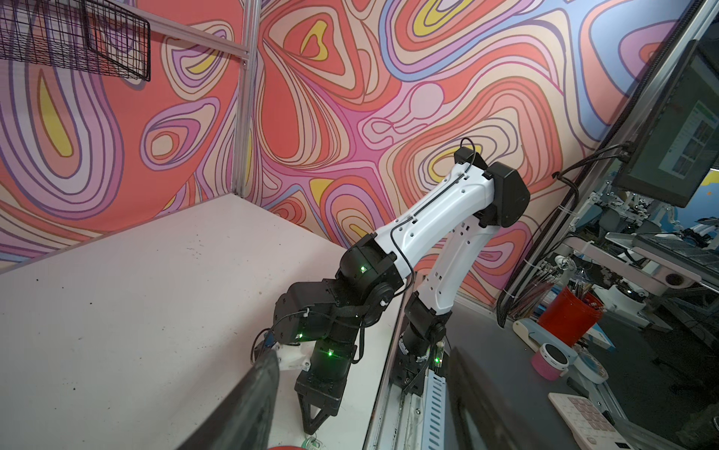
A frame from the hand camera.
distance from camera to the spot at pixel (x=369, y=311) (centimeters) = 33.5
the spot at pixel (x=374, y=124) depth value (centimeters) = 75.5
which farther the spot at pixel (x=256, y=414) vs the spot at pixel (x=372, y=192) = spot at pixel (x=372, y=192)
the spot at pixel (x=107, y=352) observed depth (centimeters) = 40.9
